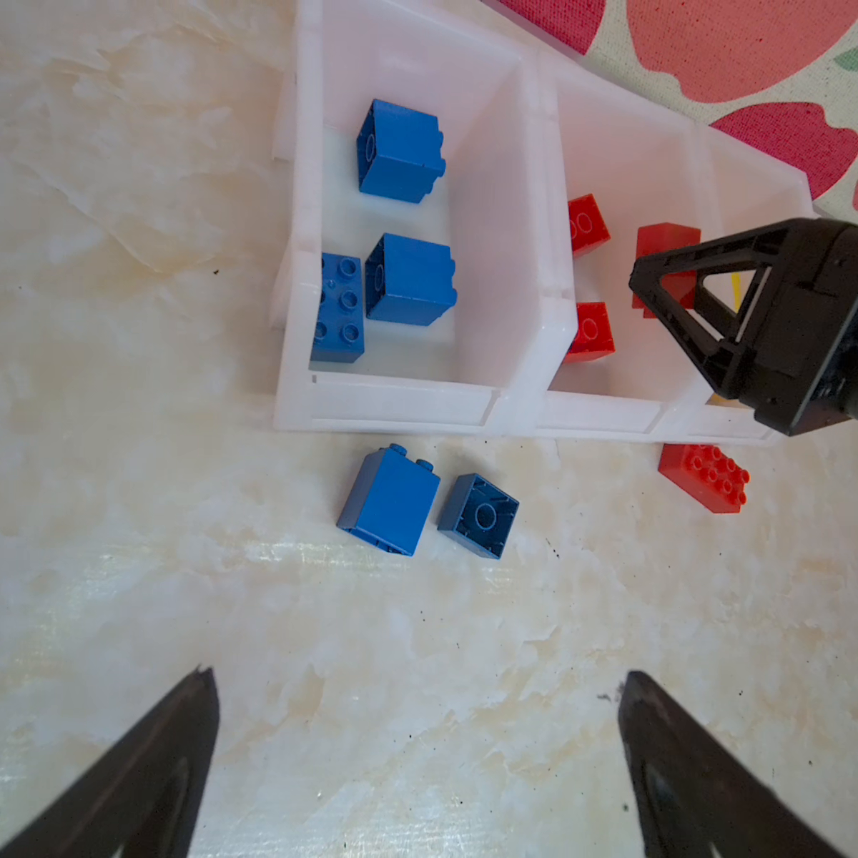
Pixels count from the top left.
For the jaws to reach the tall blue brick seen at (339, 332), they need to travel 2in to the left, 1in up and 7in forward.
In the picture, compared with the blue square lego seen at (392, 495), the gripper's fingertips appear lower.
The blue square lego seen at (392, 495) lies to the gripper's left.
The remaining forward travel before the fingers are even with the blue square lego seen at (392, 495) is 5in.
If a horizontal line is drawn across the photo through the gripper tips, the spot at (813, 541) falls above it.
